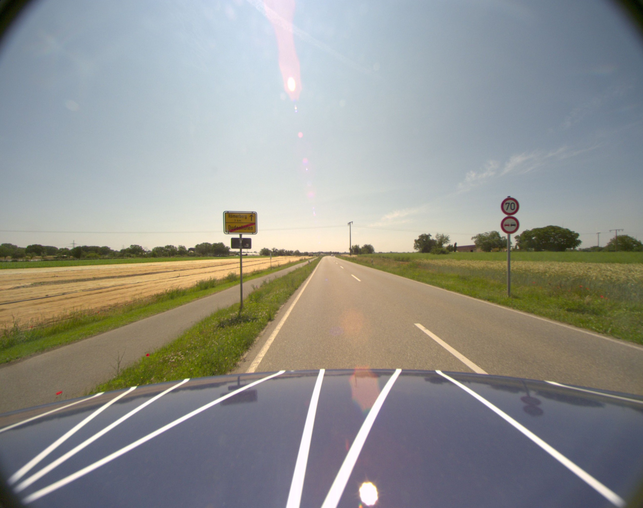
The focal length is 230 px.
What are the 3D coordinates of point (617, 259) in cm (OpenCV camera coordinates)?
(2419, 21, 1855)

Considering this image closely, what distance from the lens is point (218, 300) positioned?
1066cm

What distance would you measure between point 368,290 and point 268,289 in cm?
480

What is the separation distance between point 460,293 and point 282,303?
6.95 m

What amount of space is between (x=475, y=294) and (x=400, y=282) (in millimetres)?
4275

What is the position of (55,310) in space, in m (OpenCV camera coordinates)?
(-12.82, 2.58, 10.85)

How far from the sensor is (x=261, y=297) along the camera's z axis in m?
8.41

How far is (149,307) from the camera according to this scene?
921 centimetres

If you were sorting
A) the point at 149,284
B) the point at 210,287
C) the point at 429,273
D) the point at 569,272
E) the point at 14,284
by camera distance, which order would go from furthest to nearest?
the point at 14,284, the point at 149,284, the point at 429,273, the point at 210,287, the point at 569,272

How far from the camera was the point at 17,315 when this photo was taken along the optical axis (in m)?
10.4

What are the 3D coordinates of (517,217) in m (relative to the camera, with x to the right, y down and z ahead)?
(6.26, -1.27, 7.26)

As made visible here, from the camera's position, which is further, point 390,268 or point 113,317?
point 390,268

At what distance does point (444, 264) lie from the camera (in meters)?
16.1

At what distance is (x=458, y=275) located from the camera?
42.1 ft

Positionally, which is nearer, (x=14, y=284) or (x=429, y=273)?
(x=429, y=273)

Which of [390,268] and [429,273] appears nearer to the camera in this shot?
[429,273]

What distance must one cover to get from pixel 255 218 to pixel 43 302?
52.0 ft

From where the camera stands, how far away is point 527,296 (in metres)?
8.03

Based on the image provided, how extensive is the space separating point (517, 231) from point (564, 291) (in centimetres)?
280

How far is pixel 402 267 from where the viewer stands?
21.0 m

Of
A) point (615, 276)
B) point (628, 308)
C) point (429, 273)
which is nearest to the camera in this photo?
point (628, 308)

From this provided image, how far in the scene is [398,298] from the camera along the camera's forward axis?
325 inches

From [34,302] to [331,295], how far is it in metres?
17.7
